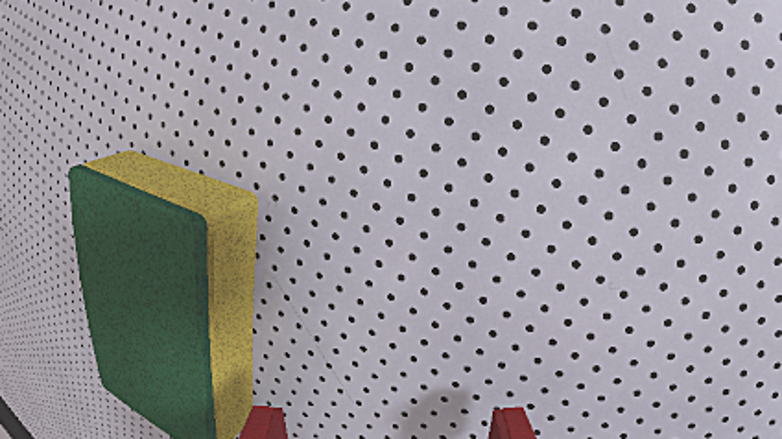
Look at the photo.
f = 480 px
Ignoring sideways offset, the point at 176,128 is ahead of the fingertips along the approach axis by 3 in.
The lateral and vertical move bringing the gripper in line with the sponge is 3 in to the left and 1 in up.
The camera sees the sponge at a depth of 6 in.
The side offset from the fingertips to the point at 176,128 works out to 3 in to the left.
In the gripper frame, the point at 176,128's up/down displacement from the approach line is 3 in up.
